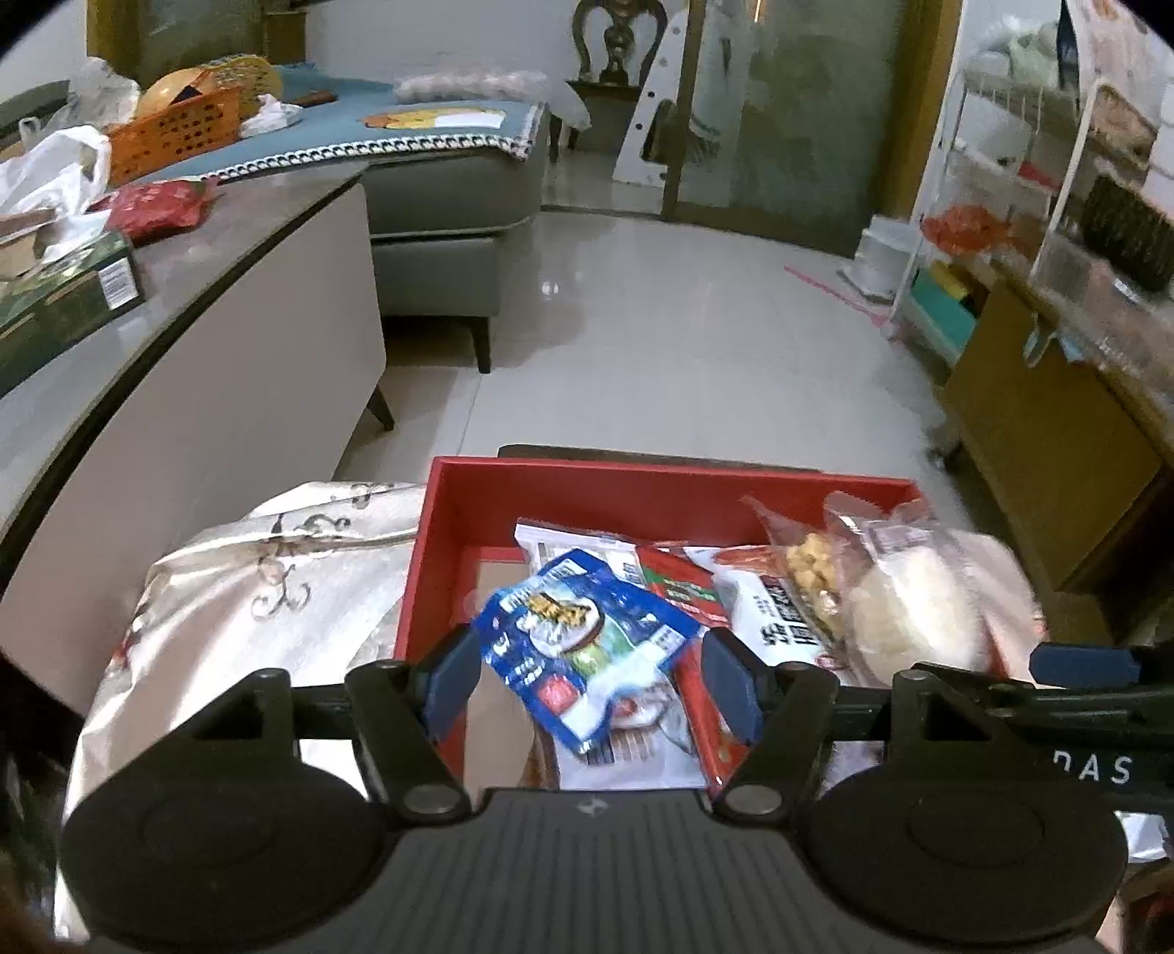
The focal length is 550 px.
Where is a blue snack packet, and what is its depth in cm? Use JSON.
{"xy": [577, 641], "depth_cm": 20.0}
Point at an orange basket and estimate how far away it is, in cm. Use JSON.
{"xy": [202, 124], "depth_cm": 55.0}
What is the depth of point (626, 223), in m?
1.456
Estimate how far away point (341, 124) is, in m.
0.596
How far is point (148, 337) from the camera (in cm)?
23.0
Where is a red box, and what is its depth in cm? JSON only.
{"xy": [475, 501], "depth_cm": 27.0}
